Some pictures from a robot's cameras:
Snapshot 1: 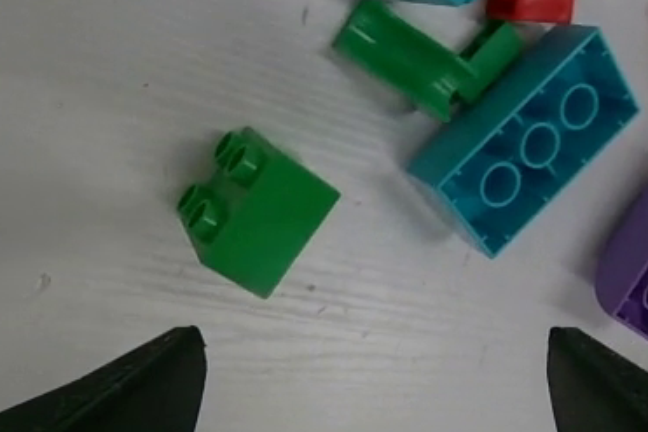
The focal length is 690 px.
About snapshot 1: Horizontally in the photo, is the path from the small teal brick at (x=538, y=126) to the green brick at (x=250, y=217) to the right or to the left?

left

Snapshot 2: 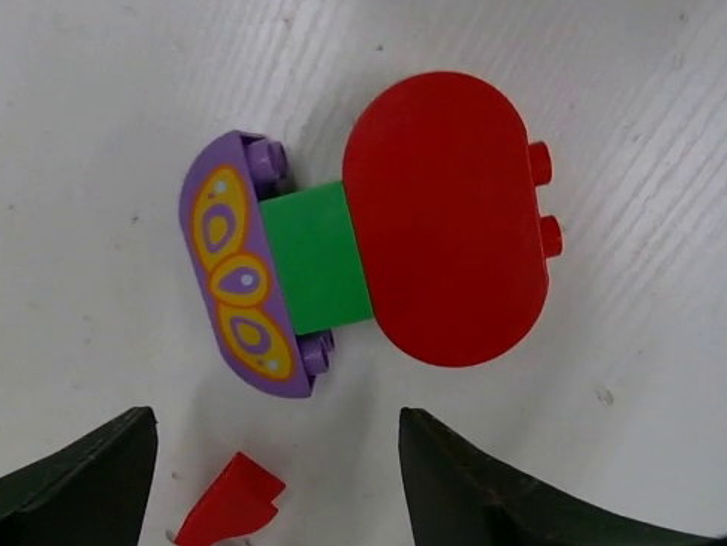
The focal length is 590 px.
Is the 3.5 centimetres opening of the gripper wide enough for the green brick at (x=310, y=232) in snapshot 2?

yes

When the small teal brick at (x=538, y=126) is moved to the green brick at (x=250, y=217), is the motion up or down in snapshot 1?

down

